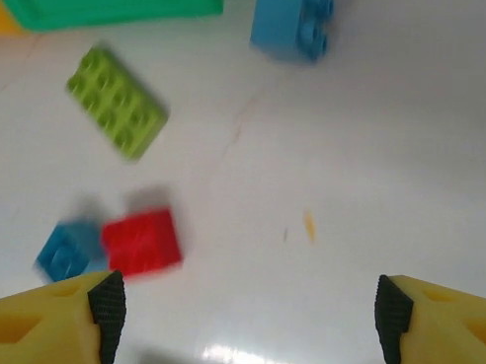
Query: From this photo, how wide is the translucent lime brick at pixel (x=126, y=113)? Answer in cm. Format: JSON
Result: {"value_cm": 3.1}
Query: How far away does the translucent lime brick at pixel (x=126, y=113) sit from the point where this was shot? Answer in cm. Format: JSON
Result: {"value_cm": 20.9}
